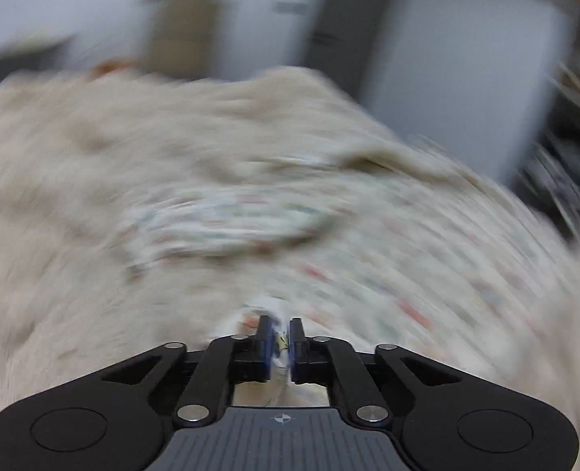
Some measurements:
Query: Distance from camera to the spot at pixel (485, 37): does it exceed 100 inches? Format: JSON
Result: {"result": false}
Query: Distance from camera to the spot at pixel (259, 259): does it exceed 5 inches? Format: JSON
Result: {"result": true}
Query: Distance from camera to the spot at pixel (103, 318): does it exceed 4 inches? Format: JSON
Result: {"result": true}
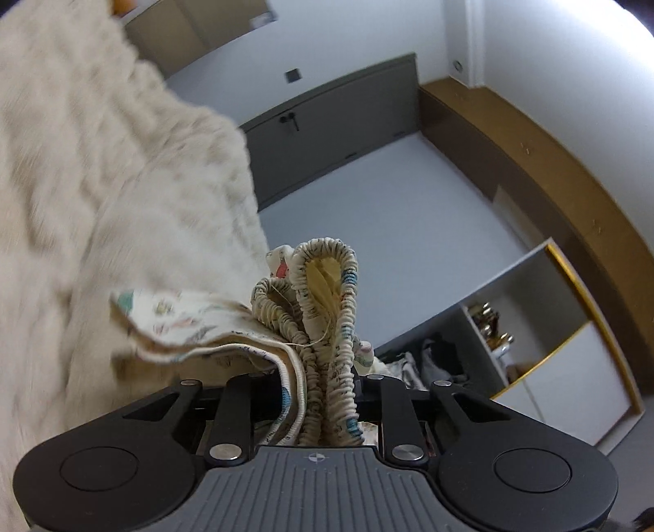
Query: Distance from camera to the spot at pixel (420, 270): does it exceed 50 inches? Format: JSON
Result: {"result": true}
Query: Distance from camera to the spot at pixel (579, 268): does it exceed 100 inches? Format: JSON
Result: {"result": false}
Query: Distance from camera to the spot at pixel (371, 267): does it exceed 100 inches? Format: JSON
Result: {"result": false}
